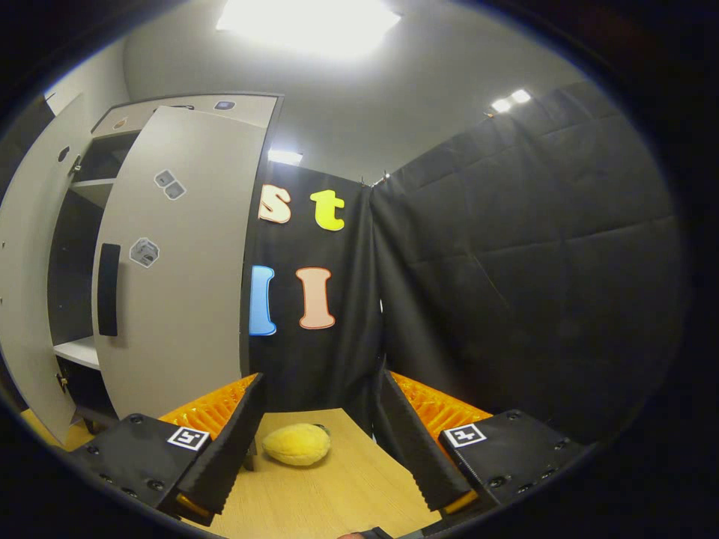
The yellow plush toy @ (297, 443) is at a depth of 45 cm.
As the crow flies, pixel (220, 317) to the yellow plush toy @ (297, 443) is 44 cm.
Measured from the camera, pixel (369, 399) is 104 cm away.
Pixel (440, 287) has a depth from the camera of 90 cm.
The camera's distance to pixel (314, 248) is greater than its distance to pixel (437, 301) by 21 cm.
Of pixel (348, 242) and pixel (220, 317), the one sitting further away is pixel (348, 242).
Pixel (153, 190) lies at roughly 30 cm from the camera.
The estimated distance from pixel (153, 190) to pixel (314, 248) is 83 cm.
